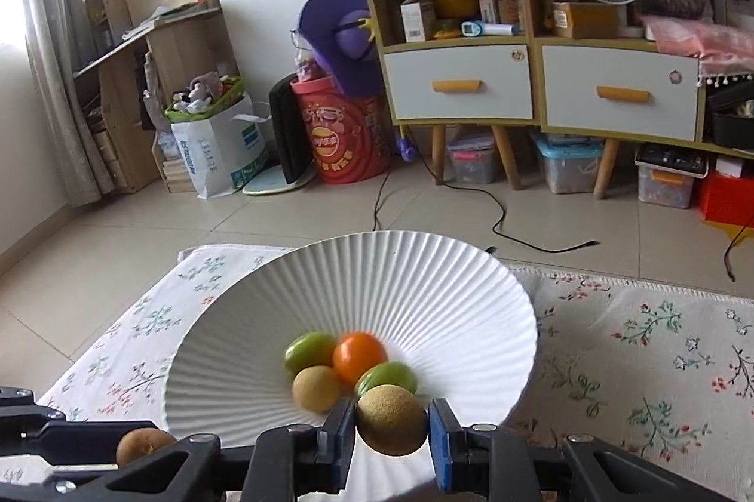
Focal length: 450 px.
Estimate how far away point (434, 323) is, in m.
0.263
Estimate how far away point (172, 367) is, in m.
0.240
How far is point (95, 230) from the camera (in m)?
1.578
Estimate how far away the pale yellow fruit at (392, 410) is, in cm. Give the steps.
Actual size ≈ 2.2 cm
Endpoints: (392, 385), (392, 455)
Size in pixels = 455 - 385 = 70 px
Distance from the camera = focal length × actual size / size in pixels = 450 × 2.2 / 70 = 14.1 cm
